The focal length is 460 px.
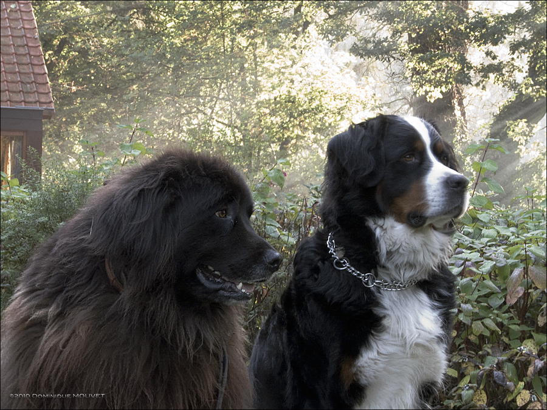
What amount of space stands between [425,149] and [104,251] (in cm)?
173

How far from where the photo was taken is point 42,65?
11.3 m

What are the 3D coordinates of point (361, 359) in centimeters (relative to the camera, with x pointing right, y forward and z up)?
(41, 214, -72)

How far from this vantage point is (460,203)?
2.42 metres

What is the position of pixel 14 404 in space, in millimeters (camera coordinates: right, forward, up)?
(-1055, 1871, -813)

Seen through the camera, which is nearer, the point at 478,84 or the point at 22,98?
the point at 22,98

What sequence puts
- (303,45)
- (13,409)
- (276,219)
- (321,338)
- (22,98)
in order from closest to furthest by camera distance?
1. (13,409)
2. (321,338)
3. (276,219)
4. (22,98)
5. (303,45)

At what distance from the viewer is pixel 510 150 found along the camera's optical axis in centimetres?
1661

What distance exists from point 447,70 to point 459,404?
1385 centimetres

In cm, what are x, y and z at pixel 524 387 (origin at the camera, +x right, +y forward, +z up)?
(170, 310, -124)

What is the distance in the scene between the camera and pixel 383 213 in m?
2.47

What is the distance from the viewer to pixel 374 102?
61.7 feet

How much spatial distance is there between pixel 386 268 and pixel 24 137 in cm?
1162

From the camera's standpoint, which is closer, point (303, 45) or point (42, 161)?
point (42, 161)

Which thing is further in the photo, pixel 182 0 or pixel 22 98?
pixel 182 0

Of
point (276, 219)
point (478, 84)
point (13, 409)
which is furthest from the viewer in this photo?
point (478, 84)

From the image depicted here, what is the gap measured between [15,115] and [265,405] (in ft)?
35.3

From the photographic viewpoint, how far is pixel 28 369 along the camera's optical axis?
1.89 m

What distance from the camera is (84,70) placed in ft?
73.2

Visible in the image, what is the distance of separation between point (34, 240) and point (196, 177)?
255 centimetres

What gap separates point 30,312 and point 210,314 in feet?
2.52

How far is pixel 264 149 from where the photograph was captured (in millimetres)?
17344

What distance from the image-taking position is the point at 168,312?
77.7 inches
